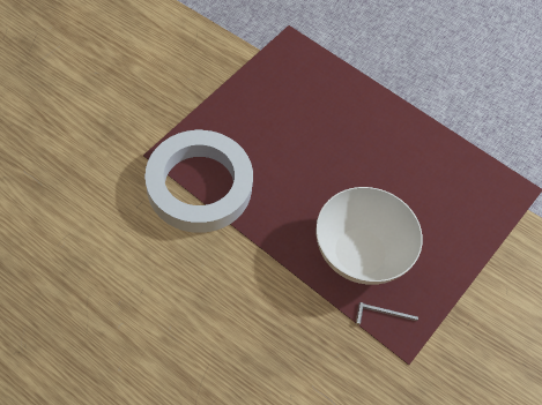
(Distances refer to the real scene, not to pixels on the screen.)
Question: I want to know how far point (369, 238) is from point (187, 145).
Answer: About 8.6 in.

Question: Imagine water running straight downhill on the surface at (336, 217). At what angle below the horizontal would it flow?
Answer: About 54°.

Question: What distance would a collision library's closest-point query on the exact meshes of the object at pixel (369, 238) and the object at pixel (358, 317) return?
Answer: About 0.8 in.

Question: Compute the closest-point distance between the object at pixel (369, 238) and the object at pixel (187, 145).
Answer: About 3.1 in.

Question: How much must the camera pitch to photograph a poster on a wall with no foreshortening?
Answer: About 61°.

